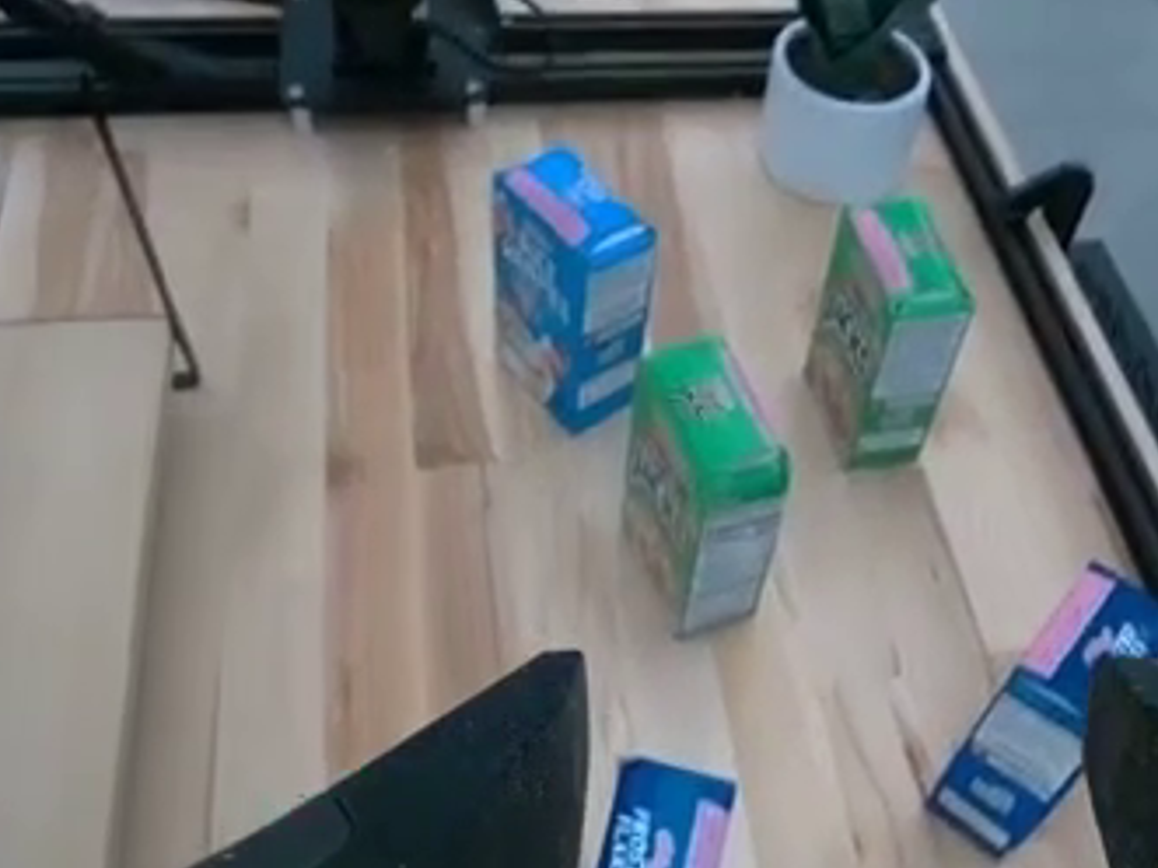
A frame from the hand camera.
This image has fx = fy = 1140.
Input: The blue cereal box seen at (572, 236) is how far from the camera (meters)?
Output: 0.51
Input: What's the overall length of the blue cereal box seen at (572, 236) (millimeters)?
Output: 142
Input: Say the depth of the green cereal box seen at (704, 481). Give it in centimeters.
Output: 45
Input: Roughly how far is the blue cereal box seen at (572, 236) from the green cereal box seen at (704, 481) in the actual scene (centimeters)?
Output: 14
